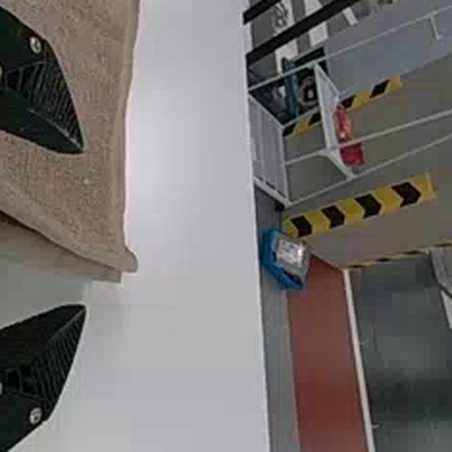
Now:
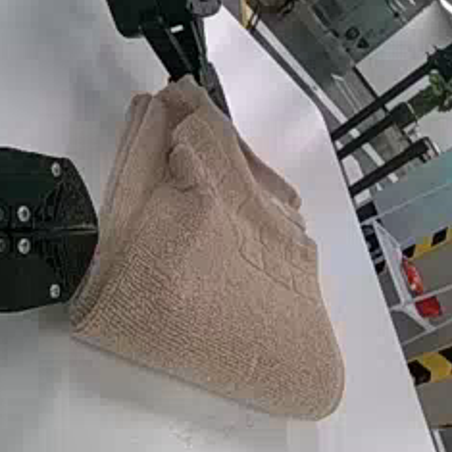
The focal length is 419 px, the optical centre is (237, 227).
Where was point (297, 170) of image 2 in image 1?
out of view
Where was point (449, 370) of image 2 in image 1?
[361, 215]
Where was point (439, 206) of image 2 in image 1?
[385, 56]
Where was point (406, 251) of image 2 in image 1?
[346, 101]
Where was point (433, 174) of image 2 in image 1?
[390, 17]
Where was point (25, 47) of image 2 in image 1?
out of view
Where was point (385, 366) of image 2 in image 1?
[219, 139]
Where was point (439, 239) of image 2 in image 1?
[378, 91]
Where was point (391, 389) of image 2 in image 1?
[218, 159]
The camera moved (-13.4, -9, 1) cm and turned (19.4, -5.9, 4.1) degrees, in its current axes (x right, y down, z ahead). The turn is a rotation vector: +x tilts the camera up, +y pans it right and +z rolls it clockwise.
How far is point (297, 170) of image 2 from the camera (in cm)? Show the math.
Match in image 1: out of view, so can't triangulate
Depth ≈ 58.6 cm
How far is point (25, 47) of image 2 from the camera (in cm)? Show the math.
Match in image 1: out of view, so can't triangulate
Depth ≈ 30.4 cm
